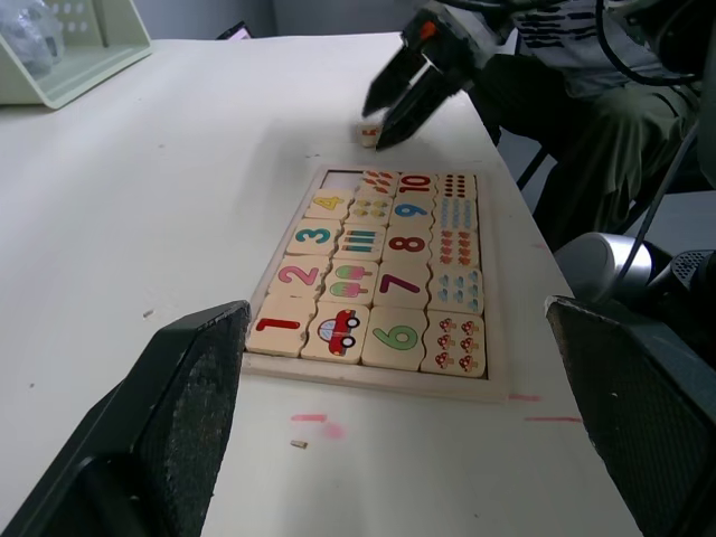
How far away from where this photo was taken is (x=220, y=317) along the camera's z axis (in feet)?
0.27

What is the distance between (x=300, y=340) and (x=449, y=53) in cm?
23.9

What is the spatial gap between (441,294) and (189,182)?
0.739 feet

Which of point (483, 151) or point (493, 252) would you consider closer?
point (493, 252)

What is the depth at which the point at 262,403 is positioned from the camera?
18.8 cm

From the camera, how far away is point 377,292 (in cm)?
23.2

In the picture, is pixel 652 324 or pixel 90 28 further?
pixel 90 28

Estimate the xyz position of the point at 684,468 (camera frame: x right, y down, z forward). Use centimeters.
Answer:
(4.6, 2.8, 6.1)

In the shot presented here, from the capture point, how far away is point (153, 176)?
0.36 metres

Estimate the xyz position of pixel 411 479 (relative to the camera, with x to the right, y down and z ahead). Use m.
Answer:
(0.020, 0.077, 0.161)

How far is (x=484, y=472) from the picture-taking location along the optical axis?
162 millimetres

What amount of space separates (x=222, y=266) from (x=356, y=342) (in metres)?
0.10

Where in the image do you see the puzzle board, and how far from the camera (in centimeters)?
[380, 382], 19.2 centimeters

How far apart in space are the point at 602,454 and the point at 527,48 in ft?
3.90

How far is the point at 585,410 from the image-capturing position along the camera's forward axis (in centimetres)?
8.5

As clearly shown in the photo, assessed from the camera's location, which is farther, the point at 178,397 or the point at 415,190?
the point at 415,190

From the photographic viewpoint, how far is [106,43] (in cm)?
64.4

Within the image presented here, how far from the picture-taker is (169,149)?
39.4 cm
